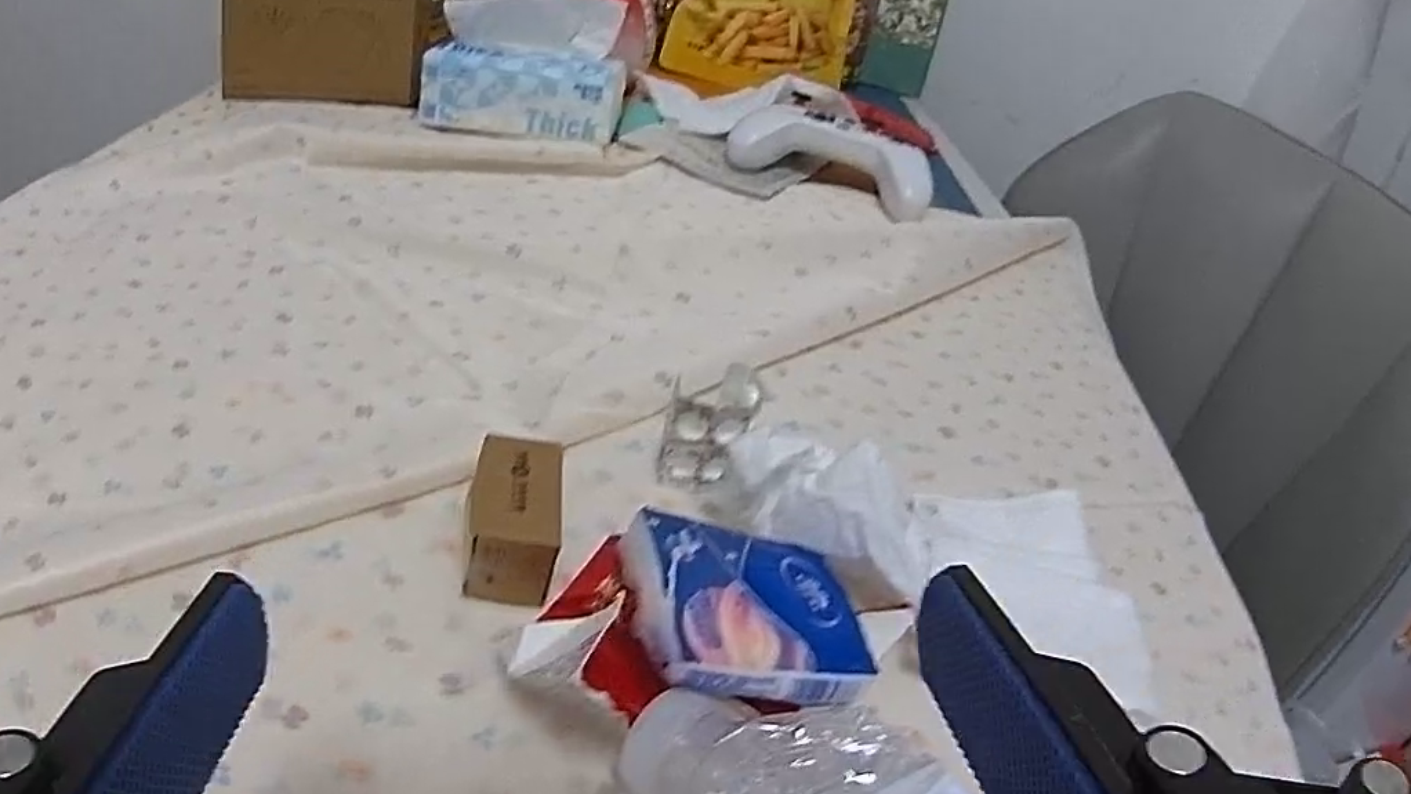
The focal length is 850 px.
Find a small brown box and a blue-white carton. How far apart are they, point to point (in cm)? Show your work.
Small brown box: at (515, 518), depth ≈ 25.0 cm
Blue-white carton: at (754, 608), depth ≈ 22.7 cm
Gap in the image plane ≈ 7.1 cm
Depth gap = 25.0 − 22.7 = 2.3 cm
Straight-line distance = √(gap in the image plane² + depth gap²) = √(7.1² + 2.3²) = 7.5 cm
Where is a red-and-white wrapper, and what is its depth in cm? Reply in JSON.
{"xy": [581, 635], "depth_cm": 22.5}
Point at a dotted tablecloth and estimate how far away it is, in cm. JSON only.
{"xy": [64, 428], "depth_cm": 28.8}
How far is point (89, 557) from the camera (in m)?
0.232
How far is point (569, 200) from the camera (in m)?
0.520
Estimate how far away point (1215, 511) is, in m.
0.536
